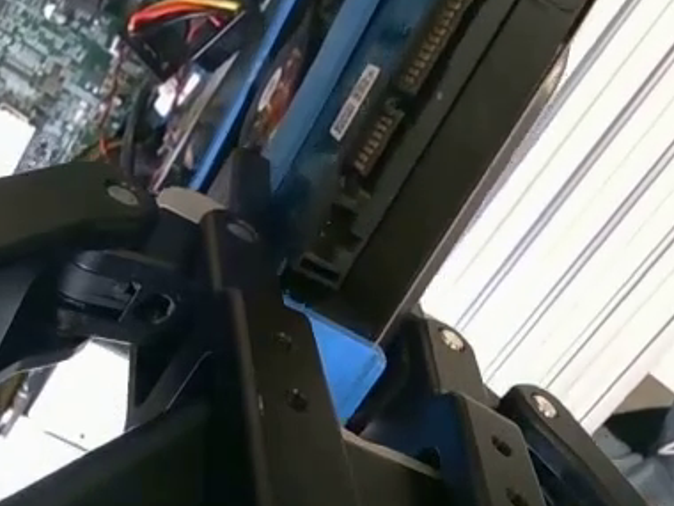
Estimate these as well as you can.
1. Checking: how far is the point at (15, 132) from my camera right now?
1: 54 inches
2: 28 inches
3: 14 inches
3
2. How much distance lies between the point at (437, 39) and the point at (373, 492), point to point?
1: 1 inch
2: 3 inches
2
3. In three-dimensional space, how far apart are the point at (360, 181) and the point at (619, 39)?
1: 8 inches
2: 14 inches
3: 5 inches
2
